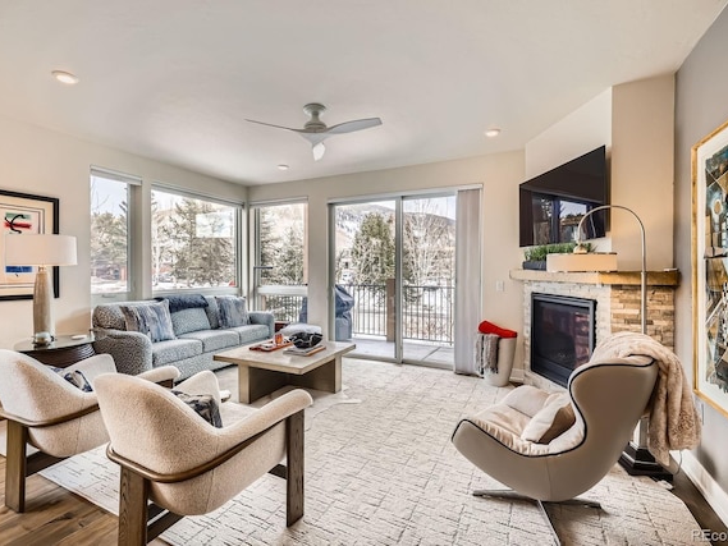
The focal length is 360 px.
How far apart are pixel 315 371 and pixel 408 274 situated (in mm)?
1939

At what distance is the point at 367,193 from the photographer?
5058 millimetres

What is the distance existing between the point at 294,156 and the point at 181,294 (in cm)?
247

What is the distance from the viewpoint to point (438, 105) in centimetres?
302

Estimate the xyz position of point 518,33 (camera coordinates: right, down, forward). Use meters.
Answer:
(0.90, -1.39, 2.10)

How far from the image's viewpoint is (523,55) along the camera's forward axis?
7.59 feet

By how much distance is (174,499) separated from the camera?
140cm

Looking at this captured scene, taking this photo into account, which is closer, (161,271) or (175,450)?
(175,450)

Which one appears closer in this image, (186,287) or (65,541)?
(65,541)

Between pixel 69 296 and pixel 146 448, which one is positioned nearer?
pixel 146 448

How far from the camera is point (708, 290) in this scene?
1.99 metres

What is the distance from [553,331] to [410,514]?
2447 mm

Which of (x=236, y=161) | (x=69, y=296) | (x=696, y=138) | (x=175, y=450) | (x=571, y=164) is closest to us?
(x=175, y=450)

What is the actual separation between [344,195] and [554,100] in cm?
293

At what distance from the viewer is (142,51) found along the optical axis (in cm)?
226

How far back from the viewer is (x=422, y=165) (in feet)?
15.6

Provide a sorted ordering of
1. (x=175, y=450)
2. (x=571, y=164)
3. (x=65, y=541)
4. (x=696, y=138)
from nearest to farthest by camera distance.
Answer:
(x=175, y=450) < (x=65, y=541) < (x=696, y=138) < (x=571, y=164)

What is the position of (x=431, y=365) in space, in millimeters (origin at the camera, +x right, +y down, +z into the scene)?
(891, 1210, 4760)

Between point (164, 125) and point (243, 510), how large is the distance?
3314mm

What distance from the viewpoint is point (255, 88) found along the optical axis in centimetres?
272

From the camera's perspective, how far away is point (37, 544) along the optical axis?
5.45ft

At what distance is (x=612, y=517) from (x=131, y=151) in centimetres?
534

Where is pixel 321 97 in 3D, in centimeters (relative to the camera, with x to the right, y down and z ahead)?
(-33, -138, 285)
